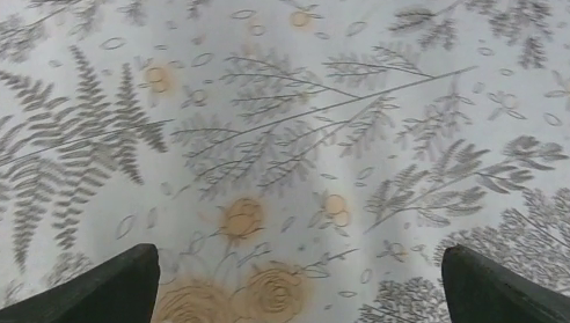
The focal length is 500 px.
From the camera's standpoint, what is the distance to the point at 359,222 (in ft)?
0.79

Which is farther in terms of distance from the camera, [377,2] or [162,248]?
[377,2]

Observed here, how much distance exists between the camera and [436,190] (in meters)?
0.25

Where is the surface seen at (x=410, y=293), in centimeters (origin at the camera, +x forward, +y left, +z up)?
(23.6, -6.1, -6.4)

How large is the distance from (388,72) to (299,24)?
5.2 cm

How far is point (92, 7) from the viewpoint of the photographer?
0.851 ft

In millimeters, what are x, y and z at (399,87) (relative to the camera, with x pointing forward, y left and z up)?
(257, -58, 38)

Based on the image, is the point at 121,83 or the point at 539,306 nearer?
the point at 539,306

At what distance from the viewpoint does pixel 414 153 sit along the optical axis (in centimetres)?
25.0

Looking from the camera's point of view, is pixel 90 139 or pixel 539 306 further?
pixel 90 139

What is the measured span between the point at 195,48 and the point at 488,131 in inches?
6.08

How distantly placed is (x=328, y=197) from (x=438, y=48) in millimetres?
98

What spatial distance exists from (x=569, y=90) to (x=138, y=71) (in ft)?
0.73

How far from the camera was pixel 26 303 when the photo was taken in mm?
98

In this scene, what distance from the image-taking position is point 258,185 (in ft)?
0.80

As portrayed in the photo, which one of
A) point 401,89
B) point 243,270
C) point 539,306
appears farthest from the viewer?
point 401,89

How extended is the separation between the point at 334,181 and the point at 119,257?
0.440 feet

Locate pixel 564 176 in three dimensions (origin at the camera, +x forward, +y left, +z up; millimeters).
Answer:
(250, -143, -8)

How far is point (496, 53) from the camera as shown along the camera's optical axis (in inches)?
10.33

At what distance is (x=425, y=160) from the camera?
9.82 inches

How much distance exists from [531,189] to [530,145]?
0.075 ft

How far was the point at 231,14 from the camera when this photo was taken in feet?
0.86

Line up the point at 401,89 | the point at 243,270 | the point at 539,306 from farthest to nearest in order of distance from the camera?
the point at 401,89 → the point at 243,270 → the point at 539,306
